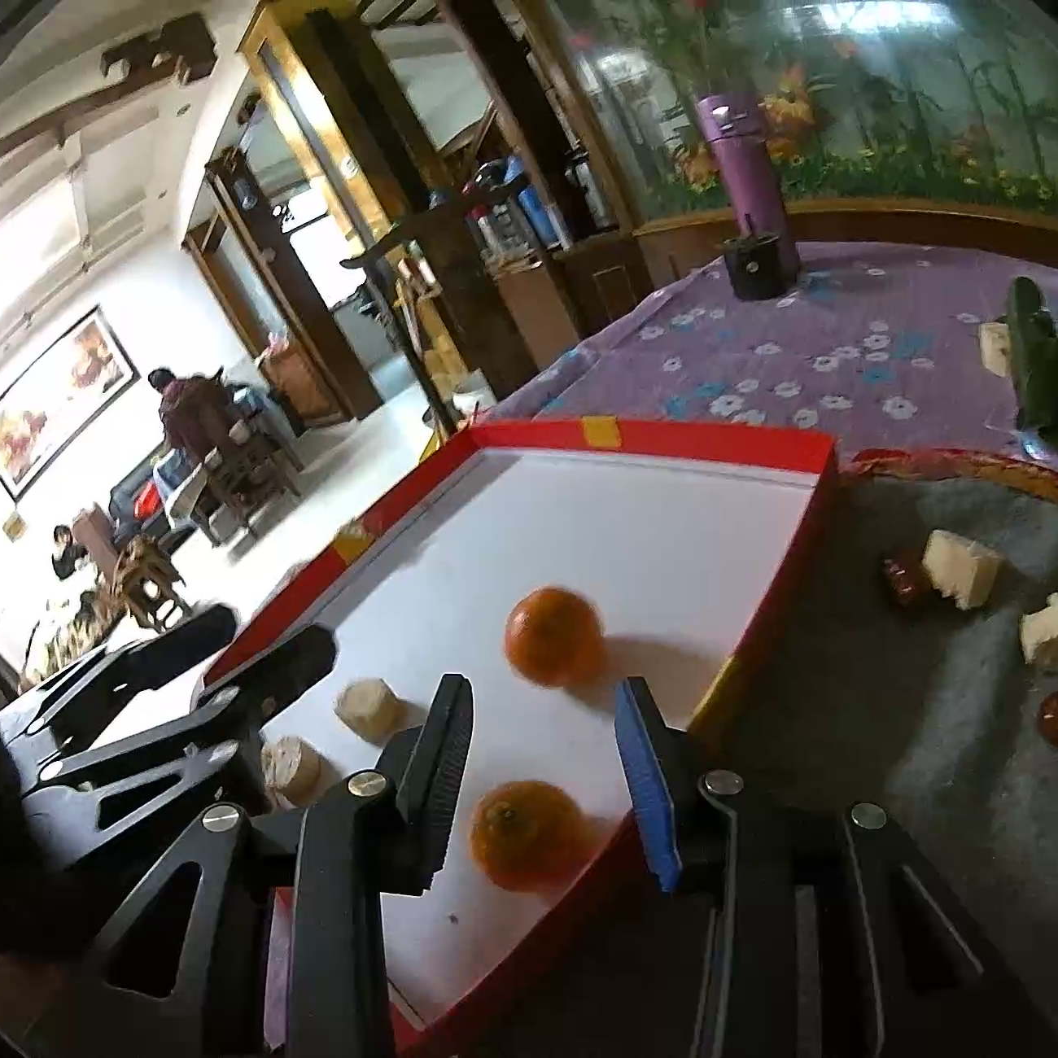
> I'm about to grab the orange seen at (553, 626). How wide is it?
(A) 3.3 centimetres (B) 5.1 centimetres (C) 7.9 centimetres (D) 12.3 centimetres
A
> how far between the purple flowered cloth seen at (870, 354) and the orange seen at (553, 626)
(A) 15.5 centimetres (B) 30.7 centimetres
B
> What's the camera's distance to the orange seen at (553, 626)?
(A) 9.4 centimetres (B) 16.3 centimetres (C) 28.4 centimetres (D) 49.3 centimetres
B
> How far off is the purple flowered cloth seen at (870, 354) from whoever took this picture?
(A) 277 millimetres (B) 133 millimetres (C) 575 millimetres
A
